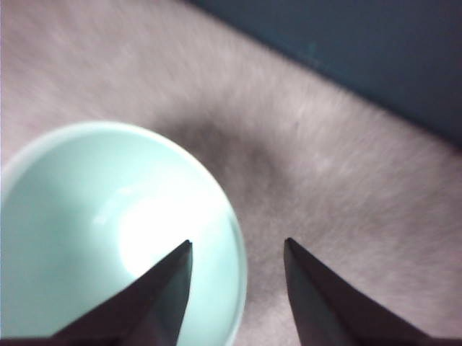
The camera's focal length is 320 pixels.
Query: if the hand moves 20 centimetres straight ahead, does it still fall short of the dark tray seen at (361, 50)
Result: No
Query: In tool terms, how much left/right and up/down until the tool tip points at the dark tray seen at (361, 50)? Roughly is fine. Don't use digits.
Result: Six centimetres to the right and seven centimetres up
